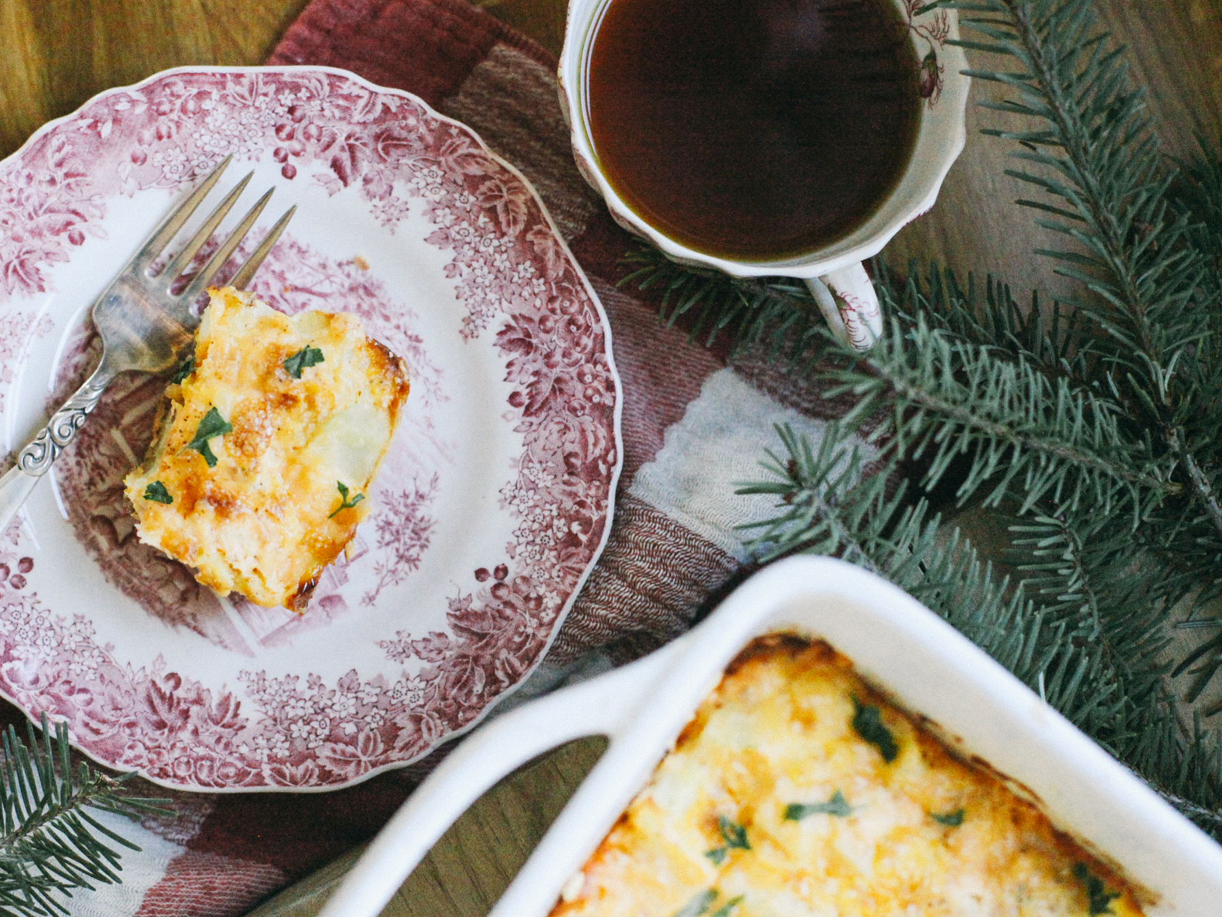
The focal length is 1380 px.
### At what distance from the camera does the fork tine at 223,252 appear (cm)?
40 cm.

### How far does the fork tine at 223,252 extend at its longest (cm)?
4 cm.

### What's the depth to the green conifer sprig at 1000,423 (cm)?
31 cm.

### Hey, how wide's the scalloped plate rim at 491,155 (cm)?
20 cm.

### How far from the camera would you say the scalloped plate rim at 491,155 is (cm)?
40 cm.

